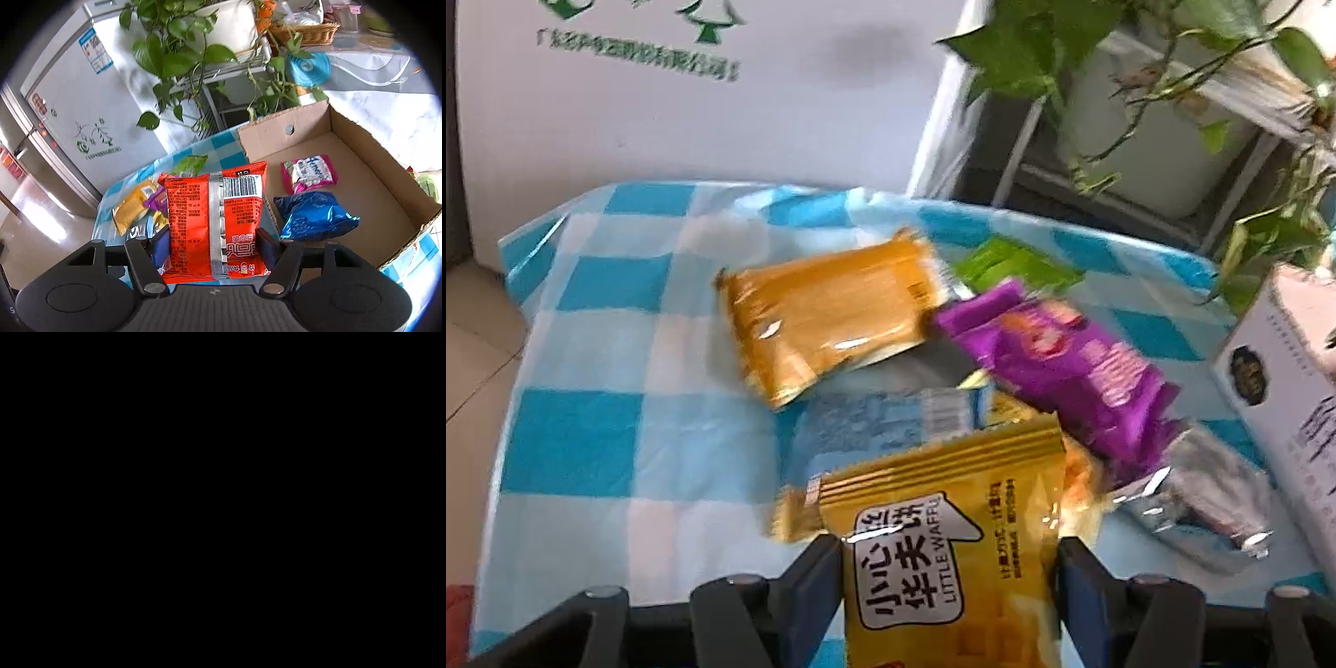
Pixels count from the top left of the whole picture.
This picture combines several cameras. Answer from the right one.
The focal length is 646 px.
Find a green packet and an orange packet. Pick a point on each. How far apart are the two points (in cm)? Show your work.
Green packet: pixel (1019, 262), depth ~ 41.4 cm
Orange packet: pixel (828, 319), depth ~ 26.9 cm
Gap in the image plane ~ 11.1 cm
Depth gap = 41.4 - 26.9 = 14.5 cm
Total distance = sqrt(gap in the image plane**2 + depth gap**2) = sqrt(11.1**2 + 14.5**2) = 18.3 cm
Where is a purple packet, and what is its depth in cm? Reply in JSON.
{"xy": [1062, 371], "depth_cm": 28.1}
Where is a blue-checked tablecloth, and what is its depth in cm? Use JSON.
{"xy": [612, 371], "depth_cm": 25.8}
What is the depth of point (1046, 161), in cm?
72.1
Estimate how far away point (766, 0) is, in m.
0.383
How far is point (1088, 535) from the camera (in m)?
0.260
